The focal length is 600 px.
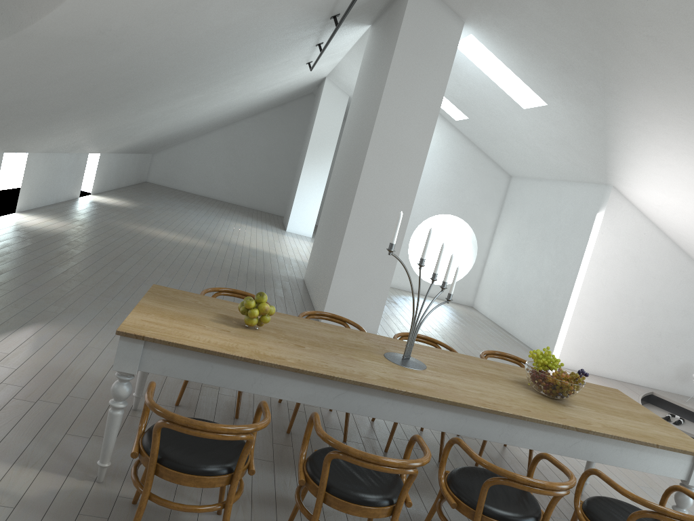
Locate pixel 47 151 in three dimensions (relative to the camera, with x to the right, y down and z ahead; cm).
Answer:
(-468, -142, 938)

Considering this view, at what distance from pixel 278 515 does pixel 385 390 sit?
86 cm

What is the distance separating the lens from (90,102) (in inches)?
267

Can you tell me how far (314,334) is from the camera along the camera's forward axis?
3.63 m

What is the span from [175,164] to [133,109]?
36.0 ft

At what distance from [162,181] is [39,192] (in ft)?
31.8

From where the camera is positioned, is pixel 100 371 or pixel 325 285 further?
pixel 325 285

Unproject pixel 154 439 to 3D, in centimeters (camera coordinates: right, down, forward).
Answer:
(-77, 78, 238)

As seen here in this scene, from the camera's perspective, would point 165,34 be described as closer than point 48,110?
Yes

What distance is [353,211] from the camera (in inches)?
277

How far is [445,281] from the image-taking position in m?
3.67

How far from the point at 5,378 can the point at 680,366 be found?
28.3 ft

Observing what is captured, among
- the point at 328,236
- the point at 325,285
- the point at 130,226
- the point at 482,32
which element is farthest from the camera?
the point at 130,226

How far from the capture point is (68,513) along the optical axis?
2.67m

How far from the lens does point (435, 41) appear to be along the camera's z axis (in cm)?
689

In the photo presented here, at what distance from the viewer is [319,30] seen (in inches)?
313

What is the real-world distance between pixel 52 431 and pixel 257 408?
135 cm

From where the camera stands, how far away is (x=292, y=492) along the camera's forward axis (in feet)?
11.0

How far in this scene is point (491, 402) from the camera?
10.6 ft

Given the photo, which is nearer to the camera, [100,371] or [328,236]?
[100,371]

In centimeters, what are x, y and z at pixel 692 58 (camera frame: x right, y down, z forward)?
(267, -142, 464)

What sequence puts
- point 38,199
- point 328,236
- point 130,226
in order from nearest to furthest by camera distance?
point 328,236 → point 38,199 → point 130,226

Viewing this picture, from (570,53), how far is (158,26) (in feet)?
12.6
